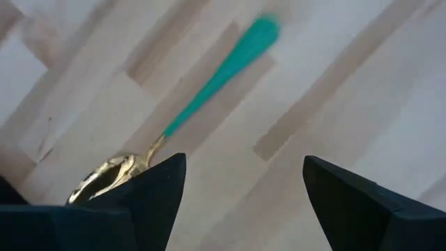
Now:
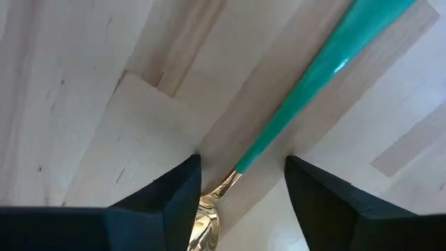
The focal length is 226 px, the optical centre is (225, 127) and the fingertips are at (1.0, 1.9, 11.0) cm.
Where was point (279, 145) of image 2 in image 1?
[192, 123]
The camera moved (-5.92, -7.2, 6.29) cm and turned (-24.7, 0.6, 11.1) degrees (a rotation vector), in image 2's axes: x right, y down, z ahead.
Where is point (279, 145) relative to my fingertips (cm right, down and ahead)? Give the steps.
In image 1: (192, 123)
Lens distortion: small
With the camera's turn undone = (192, 123) rotated by (24.7, -0.6, -11.1) degrees = (176, 27)
Parallax in y = 27 − 145 = -118 px
Pixels from centre = 27 − 127 = -100 px
Depth = (focal length × move down − pixels from centre × move ahead) / parallax = (226 × (-7.2) − (-100) × 6.29) / (-118) = (-1627.2 − (-629)) / (-118) = -998.2 / (-118) = 8.5 cm
Right of the camera = (x − centre x) × depth / focal length = (279 − 225) × 8.5 / 226 = 2.0 cm
Down from the camera = (y − centre y) × depth / focal length = (145 − 127) × 8.5 / 226 = 0.7 cm
From the fingertips = (right, down, depth) − fingertips = (2.0, 0.7, 8.5) − (1.0, 1.9, 11.0) = (1.0, -1.2, -2.5) cm
Between the fingers? no
